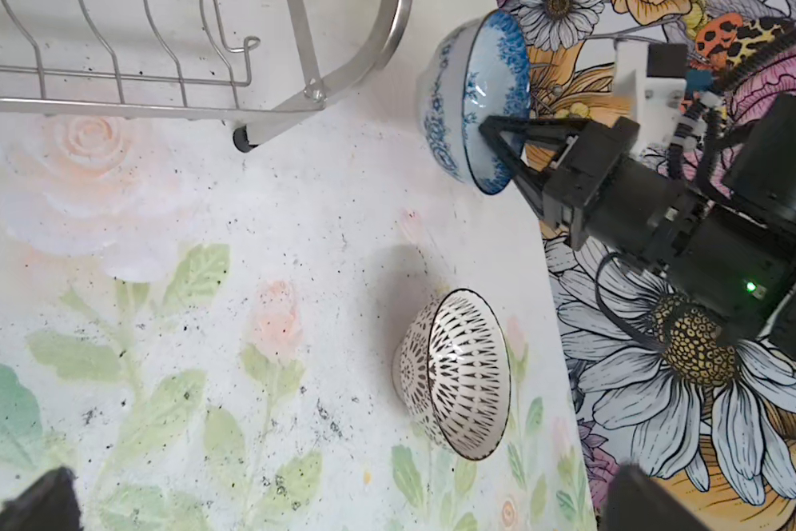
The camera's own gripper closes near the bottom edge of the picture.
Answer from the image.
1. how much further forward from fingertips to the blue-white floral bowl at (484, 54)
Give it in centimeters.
31.7 centimeters
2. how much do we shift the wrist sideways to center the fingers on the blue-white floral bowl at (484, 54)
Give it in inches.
4.0 inches right
